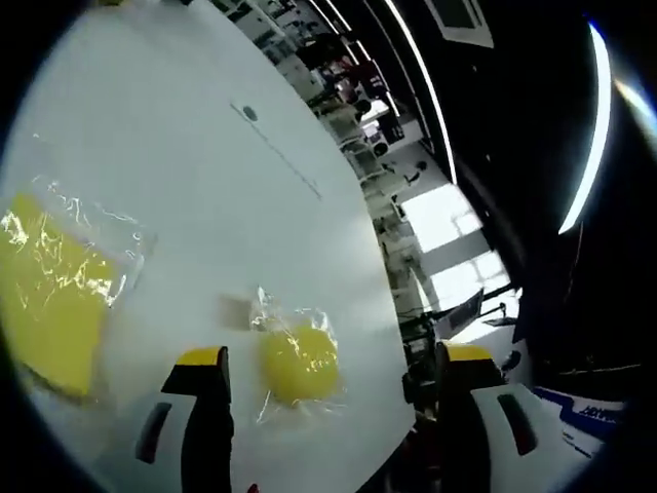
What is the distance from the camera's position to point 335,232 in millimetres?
482

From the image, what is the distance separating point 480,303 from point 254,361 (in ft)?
3.120

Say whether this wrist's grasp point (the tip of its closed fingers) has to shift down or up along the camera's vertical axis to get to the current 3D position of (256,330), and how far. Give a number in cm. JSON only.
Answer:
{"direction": "down", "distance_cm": 2.8}

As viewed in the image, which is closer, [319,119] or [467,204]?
[319,119]

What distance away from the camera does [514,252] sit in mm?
3212

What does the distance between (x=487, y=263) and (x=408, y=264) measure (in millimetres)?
1900

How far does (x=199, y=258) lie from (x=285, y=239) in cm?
14.6

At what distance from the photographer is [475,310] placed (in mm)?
798

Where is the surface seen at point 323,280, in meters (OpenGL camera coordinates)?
(-0.014, -0.055, -0.347)

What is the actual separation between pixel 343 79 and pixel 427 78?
1.769m

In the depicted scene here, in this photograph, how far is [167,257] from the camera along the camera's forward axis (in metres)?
0.131

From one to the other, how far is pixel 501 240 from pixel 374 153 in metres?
3.260

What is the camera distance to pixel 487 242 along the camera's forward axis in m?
4.092

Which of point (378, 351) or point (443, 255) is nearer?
point (378, 351)

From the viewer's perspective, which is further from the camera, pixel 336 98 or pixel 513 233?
pixel 513 233

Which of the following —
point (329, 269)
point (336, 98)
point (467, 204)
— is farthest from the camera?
point (467, 204)

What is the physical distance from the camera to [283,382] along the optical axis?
0.157m

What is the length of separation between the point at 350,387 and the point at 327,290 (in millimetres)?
162

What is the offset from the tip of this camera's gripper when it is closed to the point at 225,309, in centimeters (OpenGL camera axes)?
(-8.9, -0.3, -4.0)

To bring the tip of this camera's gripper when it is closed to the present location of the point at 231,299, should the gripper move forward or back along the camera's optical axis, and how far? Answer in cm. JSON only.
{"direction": "forward", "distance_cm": 5.1}

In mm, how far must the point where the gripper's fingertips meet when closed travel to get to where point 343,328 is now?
232

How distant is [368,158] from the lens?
2993 mm

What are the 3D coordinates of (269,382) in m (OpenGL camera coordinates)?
(-0.058, -0.125, -0.167)

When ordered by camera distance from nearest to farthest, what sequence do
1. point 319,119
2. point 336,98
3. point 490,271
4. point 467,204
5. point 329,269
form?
point 329,269, point 319,119, point 336,98, point 490,271, point 467,204

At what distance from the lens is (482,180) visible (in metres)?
3.589

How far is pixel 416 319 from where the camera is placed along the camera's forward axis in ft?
2.928

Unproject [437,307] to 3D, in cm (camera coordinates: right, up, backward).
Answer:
(225.5, -129.9, -414.7)
